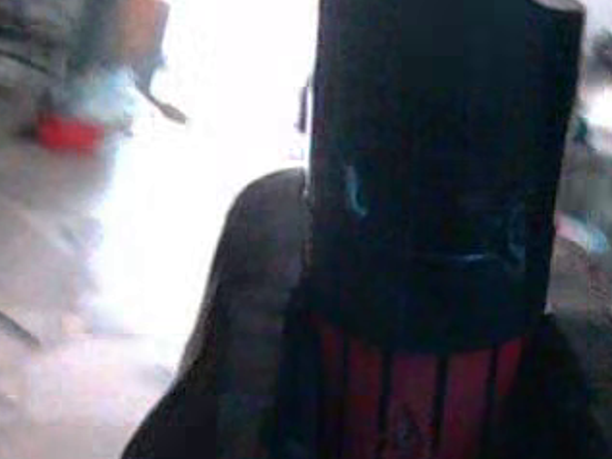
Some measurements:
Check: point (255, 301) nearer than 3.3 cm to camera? No.
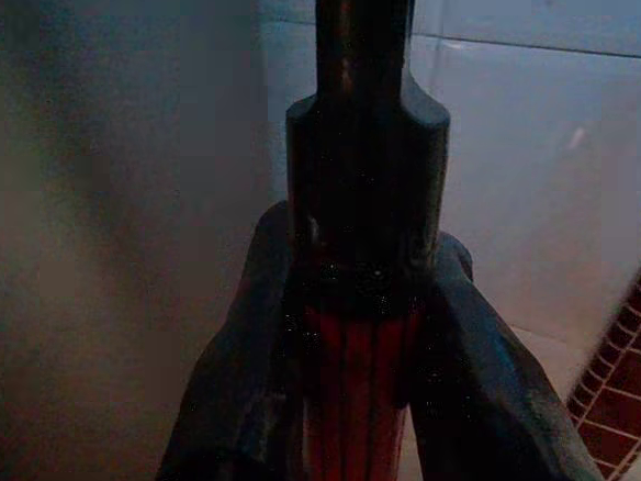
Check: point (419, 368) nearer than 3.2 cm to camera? No.
